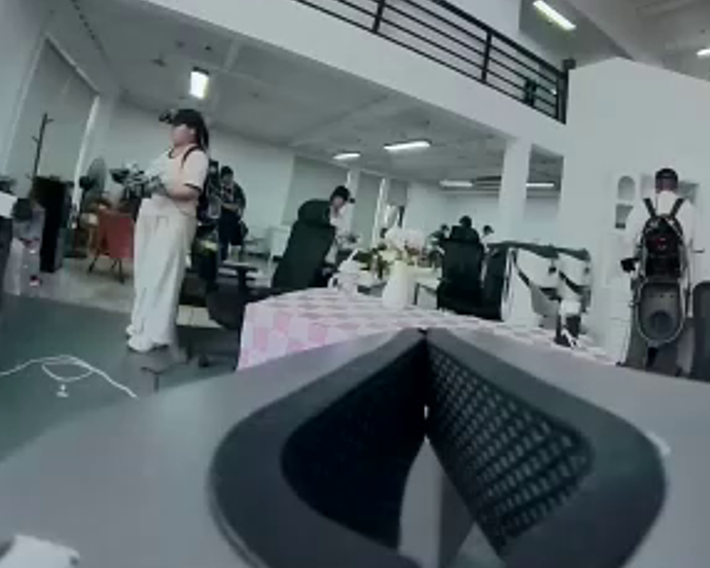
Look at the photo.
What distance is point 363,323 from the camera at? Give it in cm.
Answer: 135.1 cm
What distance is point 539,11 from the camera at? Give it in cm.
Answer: 407.3 cm
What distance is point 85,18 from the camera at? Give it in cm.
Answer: 328.1 cm
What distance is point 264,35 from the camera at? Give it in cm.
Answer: 263.9 cm
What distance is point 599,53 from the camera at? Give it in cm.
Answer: 466.2 cm
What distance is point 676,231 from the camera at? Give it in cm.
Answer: 197.0 cm
